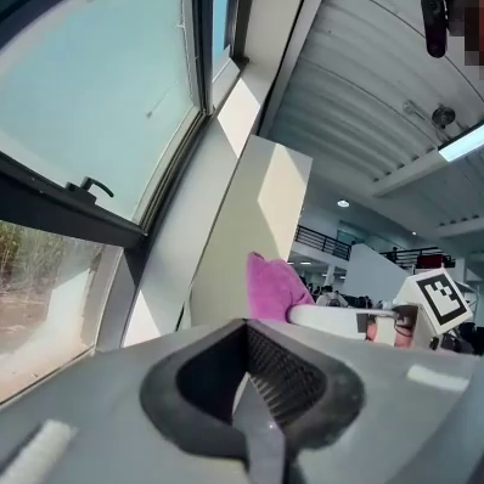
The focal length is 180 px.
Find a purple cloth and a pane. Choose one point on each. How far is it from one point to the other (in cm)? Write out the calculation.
Purple cloth: pixel (274, 287), depth: about 18.1 cm
Pane: pixel (117, 84), depth: about 35.7 cm
Gap across the image: about 58.0 cm
Depth gap = 35.7 - 18.1 = 17.6 cm
Distance = sqrt(gap across the image^2 + depth gap^2) = sqrt(58.0^2 + 17.6^2) = 60.6 cm
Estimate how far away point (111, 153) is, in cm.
47.1
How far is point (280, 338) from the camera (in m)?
0.079
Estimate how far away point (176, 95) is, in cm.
65.2
